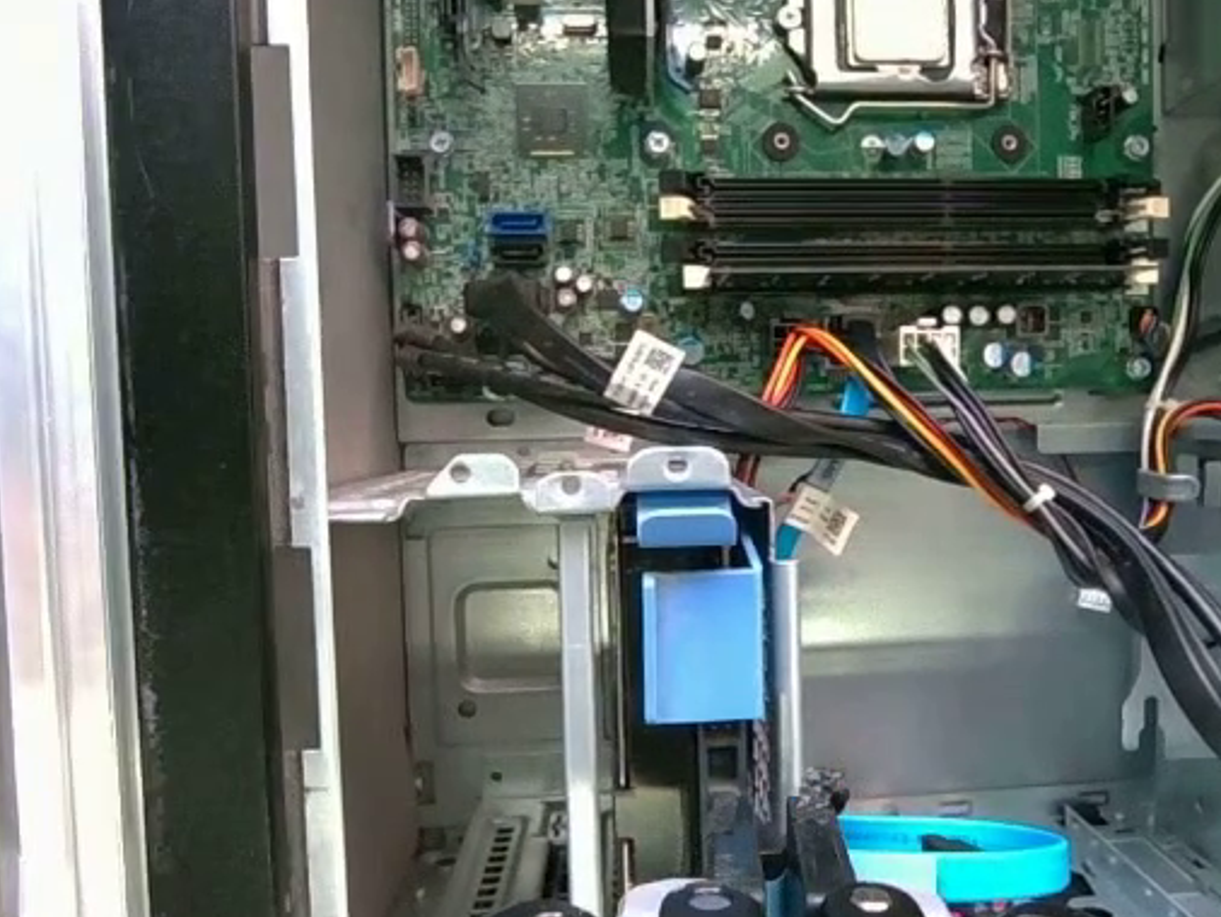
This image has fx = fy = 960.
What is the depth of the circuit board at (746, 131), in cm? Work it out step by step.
Actual size ≈ 24.6 cm
Endpoints: (392, 131), (1152, 131)
Apparent size = 1152 - 392 = 760 px
Depth = focal length · actual size / apparent size = 960 · 24.6 / 760 = 31.1 cm
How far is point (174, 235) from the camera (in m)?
0.14
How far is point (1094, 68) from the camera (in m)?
0.31
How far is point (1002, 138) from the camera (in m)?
0.31
